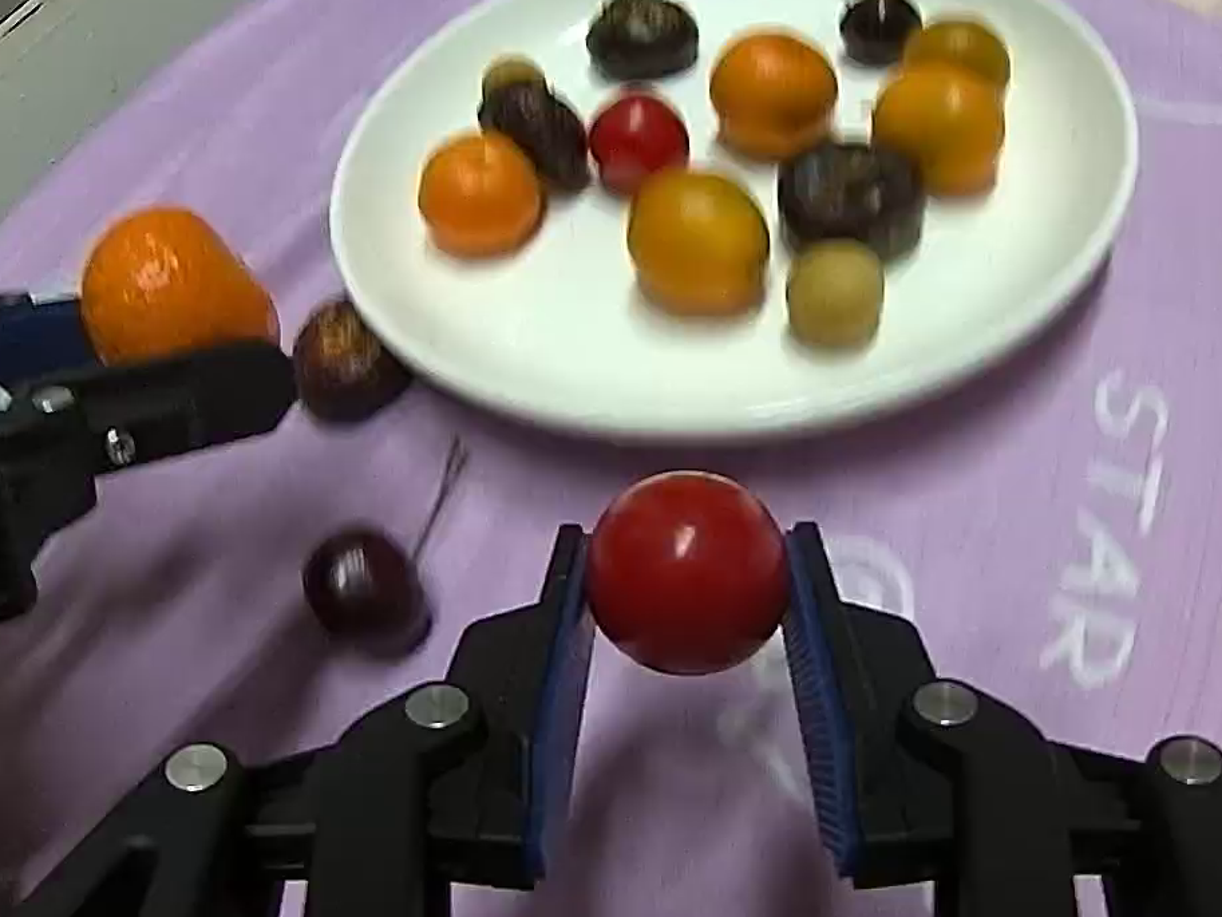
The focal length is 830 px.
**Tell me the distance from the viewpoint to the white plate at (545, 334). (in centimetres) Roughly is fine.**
I'd estimate 23 cm.

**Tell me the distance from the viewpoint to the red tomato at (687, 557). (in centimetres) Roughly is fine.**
I'd estimate 10 cm.

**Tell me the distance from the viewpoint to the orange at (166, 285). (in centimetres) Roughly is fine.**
I'd estimate 12 cm.

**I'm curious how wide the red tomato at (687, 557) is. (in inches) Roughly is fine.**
Close to 1 in.

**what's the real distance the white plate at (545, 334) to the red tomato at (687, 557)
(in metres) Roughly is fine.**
~0.14 m

